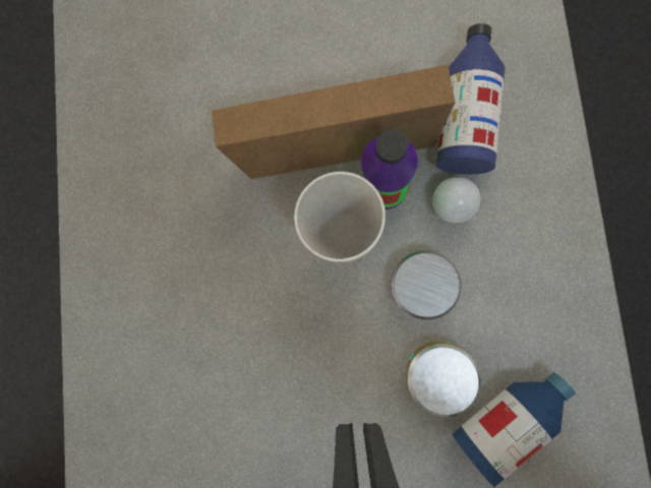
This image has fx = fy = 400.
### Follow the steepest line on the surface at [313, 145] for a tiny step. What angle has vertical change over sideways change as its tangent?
around 90°

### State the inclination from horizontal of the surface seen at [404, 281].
around 0°

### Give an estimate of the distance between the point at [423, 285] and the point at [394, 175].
around 15.4 cm

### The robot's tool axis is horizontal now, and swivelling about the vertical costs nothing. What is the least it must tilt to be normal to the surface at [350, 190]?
around 5°

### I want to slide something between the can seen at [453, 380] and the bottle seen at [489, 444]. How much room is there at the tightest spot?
around 1.1 cm

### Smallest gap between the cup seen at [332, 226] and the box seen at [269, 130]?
around 5.4 cm

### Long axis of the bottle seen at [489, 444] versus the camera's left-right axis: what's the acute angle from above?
around 40°

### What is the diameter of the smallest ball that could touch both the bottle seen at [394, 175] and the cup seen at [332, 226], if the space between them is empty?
around 0.7 cm

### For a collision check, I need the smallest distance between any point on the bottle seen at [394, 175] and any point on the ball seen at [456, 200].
around 3.2 cm

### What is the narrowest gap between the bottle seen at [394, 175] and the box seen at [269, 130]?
around 1.4 cm

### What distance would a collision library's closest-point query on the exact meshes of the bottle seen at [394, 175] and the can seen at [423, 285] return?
around 6.6 cm

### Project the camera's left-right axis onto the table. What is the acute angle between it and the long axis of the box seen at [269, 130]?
around 8°

